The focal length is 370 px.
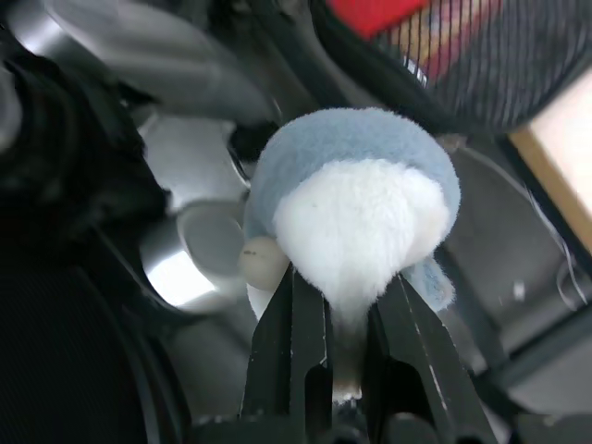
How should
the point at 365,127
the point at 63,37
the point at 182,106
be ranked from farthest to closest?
the point at 182,106 > the point at 63,37 > the point at 365,127

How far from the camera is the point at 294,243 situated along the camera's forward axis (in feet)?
0.24

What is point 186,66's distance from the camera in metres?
0.39

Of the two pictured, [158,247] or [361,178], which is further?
[158,247]

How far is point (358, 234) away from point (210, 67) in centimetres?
40.7

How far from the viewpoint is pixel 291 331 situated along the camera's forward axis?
66 millimetres

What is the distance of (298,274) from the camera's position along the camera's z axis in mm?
76

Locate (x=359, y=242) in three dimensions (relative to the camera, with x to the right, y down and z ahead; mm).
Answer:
(13, 4, 70)

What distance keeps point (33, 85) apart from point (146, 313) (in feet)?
0.62

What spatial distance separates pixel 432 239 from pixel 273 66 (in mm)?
854

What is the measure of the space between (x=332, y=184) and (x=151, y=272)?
0.857 ft

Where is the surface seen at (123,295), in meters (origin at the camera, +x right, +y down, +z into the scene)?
(-0.142, 0.062, 0.306)

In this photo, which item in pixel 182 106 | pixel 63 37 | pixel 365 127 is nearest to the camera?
pixel 365 127

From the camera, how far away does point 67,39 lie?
0.28 m

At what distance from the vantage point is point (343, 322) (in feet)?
0.24

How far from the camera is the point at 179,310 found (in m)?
0.30

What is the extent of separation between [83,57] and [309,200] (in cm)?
31.1

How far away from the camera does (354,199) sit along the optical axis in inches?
2.78

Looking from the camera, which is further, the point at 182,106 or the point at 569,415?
the point at 182,106

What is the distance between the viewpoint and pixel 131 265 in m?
0.31

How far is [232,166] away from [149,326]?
52.5cm

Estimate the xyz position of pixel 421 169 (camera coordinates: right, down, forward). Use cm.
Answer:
(2.7, -1.1, 7.6)

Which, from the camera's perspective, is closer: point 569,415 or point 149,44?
point 569,415
